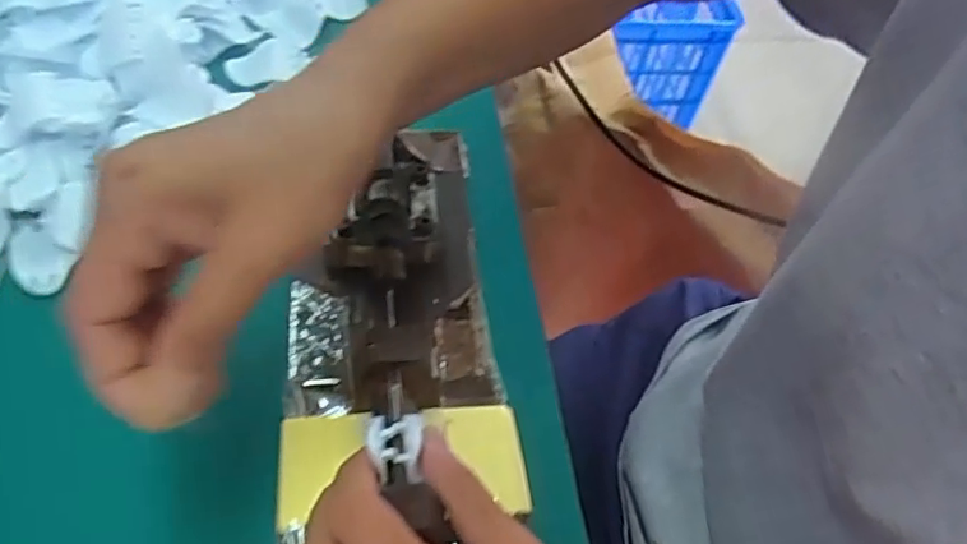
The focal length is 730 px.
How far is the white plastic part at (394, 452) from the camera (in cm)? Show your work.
Endpoints: (383, 415), (383, 485)
Physical size ≈ 2.8 cm
Size in pixels = 485 − 415 = 70 px
Depth = focal length × physical size / size in pixels = 730 × 2.8 / 70 = 29.2 cm
